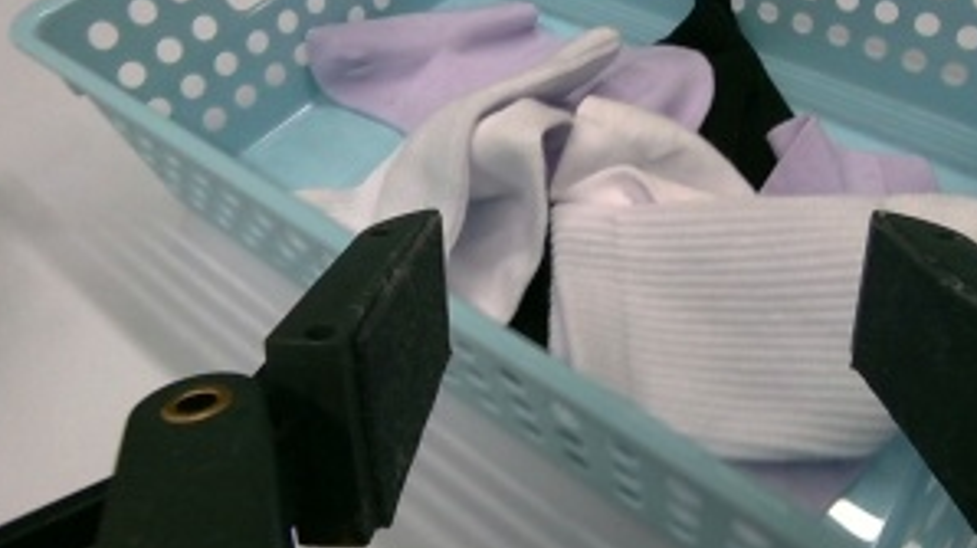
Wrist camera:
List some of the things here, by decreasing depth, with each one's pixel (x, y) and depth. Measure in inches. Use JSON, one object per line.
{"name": "lavender sock", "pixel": [398, 73], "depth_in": 11.9}
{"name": "lavender sock", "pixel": [811, 159], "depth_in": 9.3}
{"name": "black sock", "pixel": [529, 319], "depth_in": 8.3}
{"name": "lavender sock", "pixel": [808, 484], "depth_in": 7.4}

